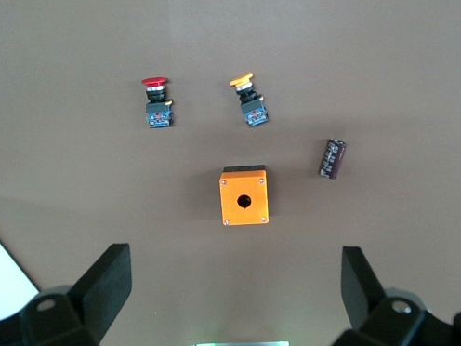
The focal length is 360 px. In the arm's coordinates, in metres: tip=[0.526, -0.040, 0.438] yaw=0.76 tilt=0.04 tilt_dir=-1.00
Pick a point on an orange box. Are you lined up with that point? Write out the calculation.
Orange box: pixel (243, 183)
Where the gripper would land: (255, 121)
Error right in the image ≈ -0.020 m
Error up in the image ≈ -0.091 m
Image right, in the arm's axes = (cos(yaw), sin(yaw)) = (cos(0.76), sin(0.76)) = (0.725, 0.689)
Image up, in the arm's axes = (-sin(yaw), cos(yaw)) = (-0.689, 0.725)
Move = error right × image right + error up × image up = -0.020 × (0.725, 0.689) + (-0.091) × (-0.689, 0.725) = (0.048, -0.080) m
Goal = tip + move = (0.526, -0.040) + (0.048, -0.080) = (0.574, -0.120) m
Distance to move = √(0.048² + (-0.080)²) = 0.093 m
Lined up (within 0.02 m)? 0.093 ≥ 0.02, so no
